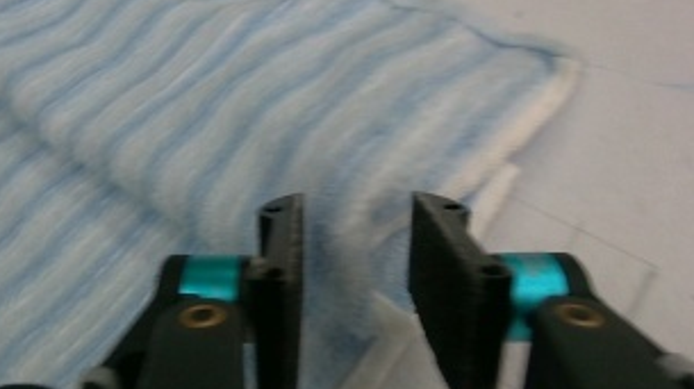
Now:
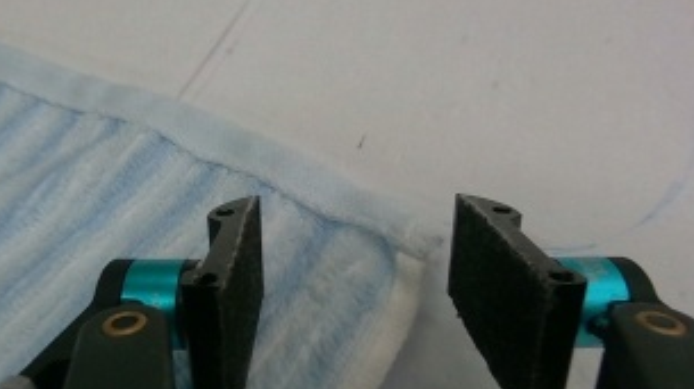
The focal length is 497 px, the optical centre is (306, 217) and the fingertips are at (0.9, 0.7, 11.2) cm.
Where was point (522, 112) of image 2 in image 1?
[648, 4]
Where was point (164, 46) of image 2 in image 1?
out of view
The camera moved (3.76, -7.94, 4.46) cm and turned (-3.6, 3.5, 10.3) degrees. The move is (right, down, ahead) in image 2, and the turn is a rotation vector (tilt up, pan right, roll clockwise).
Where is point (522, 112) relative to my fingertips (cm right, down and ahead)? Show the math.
Same point in image 1: (648, 4)
Lens distortion: small
Without the rotation = (648, 4) rotated by (3.6, -3.5, -10.3) degrees = (570, -81)
Shift in y = -81 - 112 = -193 px
Pixels from centre = -81 - 217 = -298 px
Depth = (focal length × move down - pixels from centre × move ahead) / shift = (497 × (-7.94) - (-298) × 4.46) / (-193) = (-3946.18 - (-1329.08)) / (-193) = -2617.1 / (-193) = 13.6 cm
Right of the camera = (x - centre x) × depth / focal length = (522 - 306) × 13.6 / 497 = 5.9 cm
Down from the camera = (y - centre y) × depth / focal length = (112 - 217) × 13.6 / 497 = -2.9 cm
Offset = (right, down, depth) - fingertips = (5.9, -2.9, 13.6) - (0.9, 0.7, 11.2) = (5.0, -3.6, 2.4) cm
Would closing now pinch that exact spot? no
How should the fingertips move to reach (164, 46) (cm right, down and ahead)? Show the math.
Same point in image 1: out of view, so can't triangulate
Depth ≈ 16.4 cm
Right of the camera = (x - centre x) × depth / focal length = (164 - 306) × 16.4 / 497 = -4.7 cm
Down from the camera = (y - centre y) × depth / focal length = (46 - 217) × 16.4 / 497 = -5.6 cm
Offset = (right, down, depth) - fingertips = (-4.7, -5.6, 16.4) - (0.9, 0.7, 11.2) = (-5.6, -6.3, 5.2) cm
Would closing now pinch that exact spot? no
